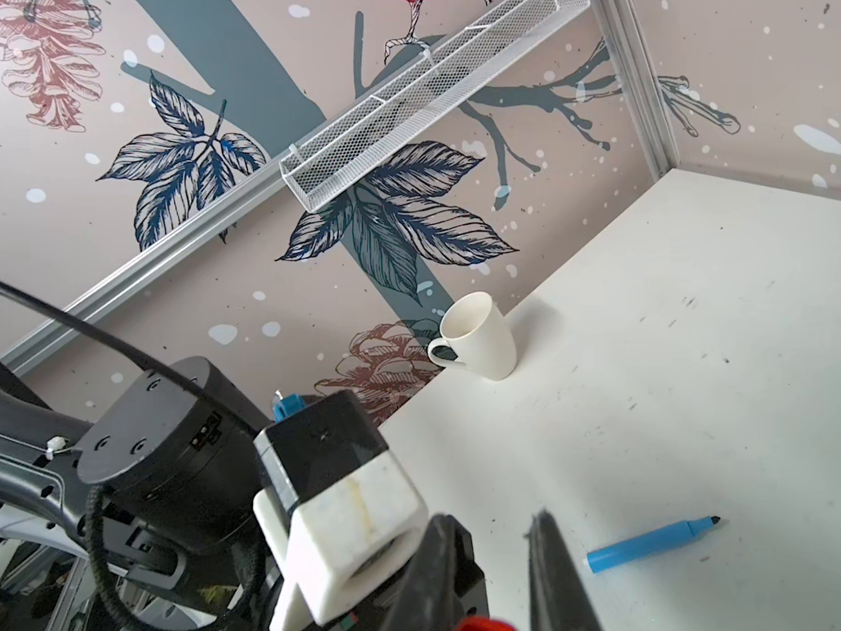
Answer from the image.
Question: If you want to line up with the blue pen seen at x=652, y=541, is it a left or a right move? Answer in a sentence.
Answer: The lateral correction needed for the blue pen seen at x=652, y=541 is to the right.

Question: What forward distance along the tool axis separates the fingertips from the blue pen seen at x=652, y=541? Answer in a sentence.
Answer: Looking down the gripper's axis, the fingertips are behind the blue pen seen at x=652, y=541 by 20.3 cm.

